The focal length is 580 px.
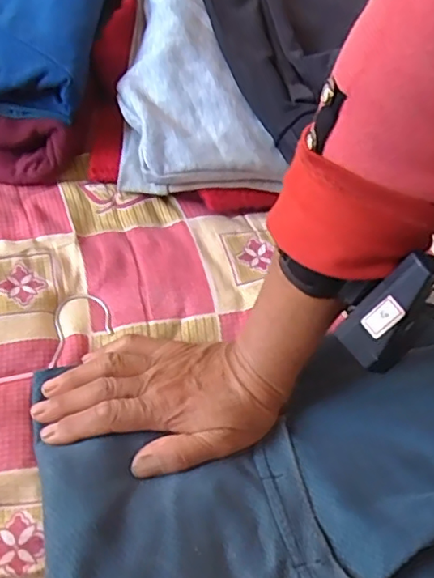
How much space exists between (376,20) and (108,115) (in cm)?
38.3

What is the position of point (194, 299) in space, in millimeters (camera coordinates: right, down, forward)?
(-19, 8, 472)

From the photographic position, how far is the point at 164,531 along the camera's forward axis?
0.335 meters

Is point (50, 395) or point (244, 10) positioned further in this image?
point (244, 10)

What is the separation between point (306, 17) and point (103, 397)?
0.469 m

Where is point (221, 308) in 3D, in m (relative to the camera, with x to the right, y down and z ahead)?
(0.003, 0.016, 0.470)

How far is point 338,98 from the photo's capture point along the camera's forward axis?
0.277 meters

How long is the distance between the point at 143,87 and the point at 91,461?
334mm

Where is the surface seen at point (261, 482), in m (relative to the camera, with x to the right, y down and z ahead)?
(0.028, 0.122, 0.374)

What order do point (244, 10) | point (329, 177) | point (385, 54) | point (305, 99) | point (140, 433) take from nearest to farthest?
point (385, 54) → point (329, 177) → point (140, 433) → point (305, 99) → point (244, 10)

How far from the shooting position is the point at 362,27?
267 mm

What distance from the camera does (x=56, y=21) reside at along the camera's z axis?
51.3cm

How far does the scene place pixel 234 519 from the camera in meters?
0.354

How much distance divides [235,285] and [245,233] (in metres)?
0.060

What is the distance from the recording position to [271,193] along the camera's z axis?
0.527m

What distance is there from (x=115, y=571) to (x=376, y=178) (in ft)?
0.810

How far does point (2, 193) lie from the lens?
1.672 feet

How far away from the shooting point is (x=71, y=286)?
469mm

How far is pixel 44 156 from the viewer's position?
519mm

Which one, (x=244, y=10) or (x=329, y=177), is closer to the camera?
(x=329, y=177)

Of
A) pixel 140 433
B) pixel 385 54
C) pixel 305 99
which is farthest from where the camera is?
pixel 305 99

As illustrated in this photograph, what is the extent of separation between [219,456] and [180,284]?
15.1 centimetres

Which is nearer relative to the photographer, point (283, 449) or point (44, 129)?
point (283, 449)
